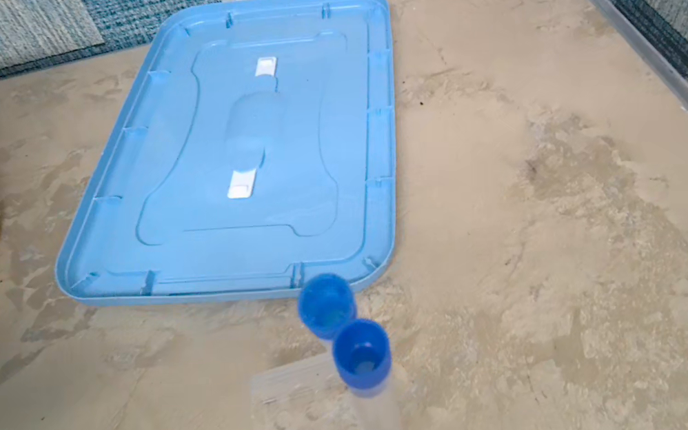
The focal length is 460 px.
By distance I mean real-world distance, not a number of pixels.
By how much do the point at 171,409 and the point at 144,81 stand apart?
30.4 cm

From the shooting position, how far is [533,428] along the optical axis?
0.251 metres

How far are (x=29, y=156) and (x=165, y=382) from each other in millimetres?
274

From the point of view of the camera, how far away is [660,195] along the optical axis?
320 millimetres

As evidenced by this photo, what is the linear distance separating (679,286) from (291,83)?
0.345 metres

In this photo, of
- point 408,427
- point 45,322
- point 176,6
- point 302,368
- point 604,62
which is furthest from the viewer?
point 176,6

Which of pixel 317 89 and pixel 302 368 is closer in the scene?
pixel 302 368

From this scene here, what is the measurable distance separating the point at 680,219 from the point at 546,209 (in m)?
0.089

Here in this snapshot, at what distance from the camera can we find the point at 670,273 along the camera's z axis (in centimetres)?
28.7

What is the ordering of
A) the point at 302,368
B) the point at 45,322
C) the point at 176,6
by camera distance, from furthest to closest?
the point at 176,6 > the point at 45,322 > the point at 302,368

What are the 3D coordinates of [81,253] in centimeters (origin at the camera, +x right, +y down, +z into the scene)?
(-19.5, 2.7, 36.4)

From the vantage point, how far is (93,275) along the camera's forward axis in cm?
35.2

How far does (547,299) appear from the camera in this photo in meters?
0.291

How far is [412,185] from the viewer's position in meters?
0.360

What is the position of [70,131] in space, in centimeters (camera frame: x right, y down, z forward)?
(-25.7, -7.4, 46.3)

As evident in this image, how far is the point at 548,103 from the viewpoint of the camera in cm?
38.7

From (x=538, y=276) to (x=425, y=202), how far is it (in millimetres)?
95

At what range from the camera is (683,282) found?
28.3 centimetres

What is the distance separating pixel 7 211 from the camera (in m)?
0.413

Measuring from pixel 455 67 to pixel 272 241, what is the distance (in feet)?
0.759

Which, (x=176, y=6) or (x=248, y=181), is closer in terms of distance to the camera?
(x=248, y=181)

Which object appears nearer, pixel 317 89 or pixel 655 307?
pixel 655 307

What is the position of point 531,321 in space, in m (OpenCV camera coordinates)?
(0.118, 0.063, 0.285)
